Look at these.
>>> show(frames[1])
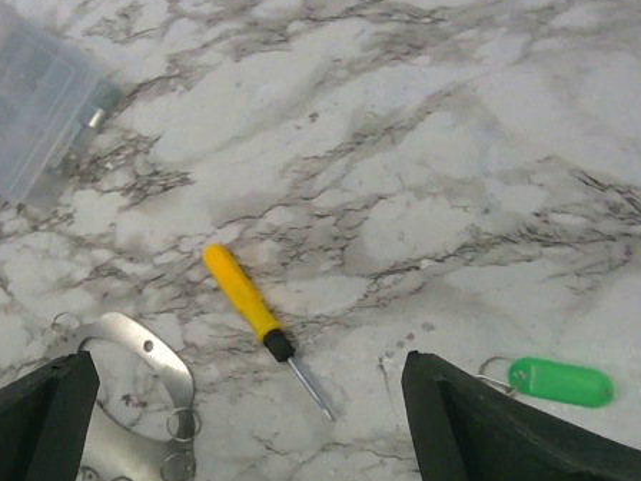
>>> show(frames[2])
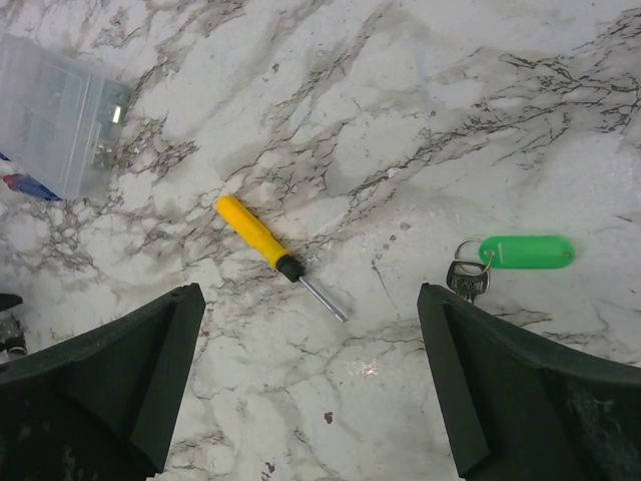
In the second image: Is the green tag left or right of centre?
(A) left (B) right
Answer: (B) right
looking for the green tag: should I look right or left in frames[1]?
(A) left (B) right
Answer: (B) right
